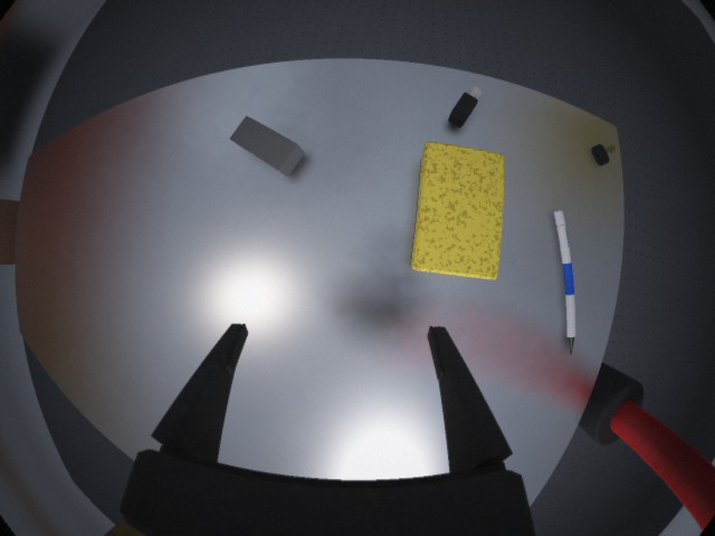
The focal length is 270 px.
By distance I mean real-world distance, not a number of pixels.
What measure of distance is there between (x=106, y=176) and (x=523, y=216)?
55.1cm

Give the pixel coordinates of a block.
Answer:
(267,145)

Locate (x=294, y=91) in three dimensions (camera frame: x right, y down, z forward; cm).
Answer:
(-6.5, -18.1, 23.1)

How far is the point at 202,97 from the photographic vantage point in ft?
0.81

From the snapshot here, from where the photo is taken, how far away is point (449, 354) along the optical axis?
4.06 inches

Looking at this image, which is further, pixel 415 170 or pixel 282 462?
pixel 282 462

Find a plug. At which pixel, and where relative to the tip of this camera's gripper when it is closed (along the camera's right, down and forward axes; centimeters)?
[465,106], offset (10.6, -17.3, 7.1)

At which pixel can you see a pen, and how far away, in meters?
(566,277), 0.196 meters

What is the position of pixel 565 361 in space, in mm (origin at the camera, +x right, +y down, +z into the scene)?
(210, 94, 205)

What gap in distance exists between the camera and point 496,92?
8.06 inches

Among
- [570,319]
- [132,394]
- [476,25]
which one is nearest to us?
[570,319]

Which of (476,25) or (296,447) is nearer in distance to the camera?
(296,447)

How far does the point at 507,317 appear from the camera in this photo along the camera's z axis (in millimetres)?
213

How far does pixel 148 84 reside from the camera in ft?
3.15

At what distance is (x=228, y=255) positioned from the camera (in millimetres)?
244

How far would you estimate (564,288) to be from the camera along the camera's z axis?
20.4 cm

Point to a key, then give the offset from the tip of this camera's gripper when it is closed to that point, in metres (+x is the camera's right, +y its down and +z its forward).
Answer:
[601, 153], offset (0.273, -0.153, 0.061)

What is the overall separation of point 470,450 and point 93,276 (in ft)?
1.66

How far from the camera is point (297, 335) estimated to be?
23.8 centimetres

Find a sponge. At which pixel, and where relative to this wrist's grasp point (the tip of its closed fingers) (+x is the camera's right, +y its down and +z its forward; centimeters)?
[458,211], offset (8.3, -7.1, 5.6)

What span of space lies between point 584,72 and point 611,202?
122.3 centimetres

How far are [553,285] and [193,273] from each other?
1.180 ft
